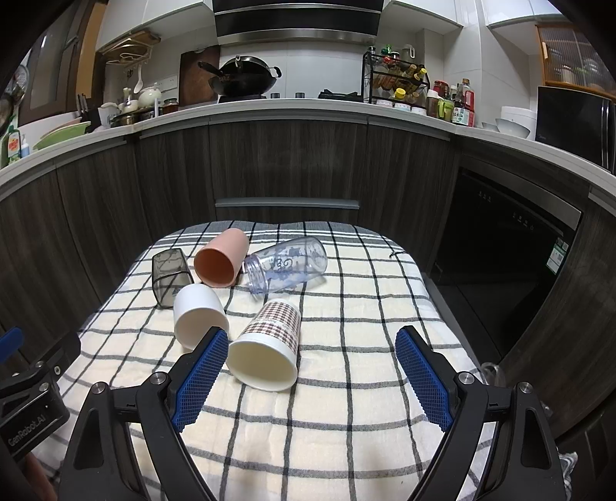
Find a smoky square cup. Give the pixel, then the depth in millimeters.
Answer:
[169,276], 298 millimeters

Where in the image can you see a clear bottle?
(287, 264)

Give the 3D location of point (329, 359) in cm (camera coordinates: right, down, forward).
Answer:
(2.2, 11.2, 26.8)

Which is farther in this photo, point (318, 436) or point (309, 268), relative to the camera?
point (309, 268)

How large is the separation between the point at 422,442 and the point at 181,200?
108.1 cm

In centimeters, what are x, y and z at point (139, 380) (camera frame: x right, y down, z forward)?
(-20.7, 13.9, 20.5)

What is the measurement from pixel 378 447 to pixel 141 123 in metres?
1.169

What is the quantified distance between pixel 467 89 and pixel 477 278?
2.728ft

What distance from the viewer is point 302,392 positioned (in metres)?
0.229

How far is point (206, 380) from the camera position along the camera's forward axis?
0.267ft

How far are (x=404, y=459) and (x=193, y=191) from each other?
1041 millimetres

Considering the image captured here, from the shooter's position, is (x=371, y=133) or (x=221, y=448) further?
(x=371, y=133)

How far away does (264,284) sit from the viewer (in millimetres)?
338

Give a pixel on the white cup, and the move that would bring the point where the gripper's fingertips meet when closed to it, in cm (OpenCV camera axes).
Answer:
[198,316], offset (-12.7, 2.1, 11.1)

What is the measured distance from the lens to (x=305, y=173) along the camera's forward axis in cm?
85.2

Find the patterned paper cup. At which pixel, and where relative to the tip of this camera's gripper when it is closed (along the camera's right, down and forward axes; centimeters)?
(268, 345), offset (-3.9, 3.3, 6.7)

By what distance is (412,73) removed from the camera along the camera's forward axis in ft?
2.804

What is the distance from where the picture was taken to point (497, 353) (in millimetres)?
555

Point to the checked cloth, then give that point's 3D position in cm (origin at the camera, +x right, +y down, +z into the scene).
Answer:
[347,424], at (3.6, 15.9, 19.7)

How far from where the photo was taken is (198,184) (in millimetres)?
853

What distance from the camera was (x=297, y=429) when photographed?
191mm

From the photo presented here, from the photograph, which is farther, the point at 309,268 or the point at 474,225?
the point at 474,225

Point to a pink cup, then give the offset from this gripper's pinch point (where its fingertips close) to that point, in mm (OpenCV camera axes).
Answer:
[220, 262], offset (-154, -41, 249)
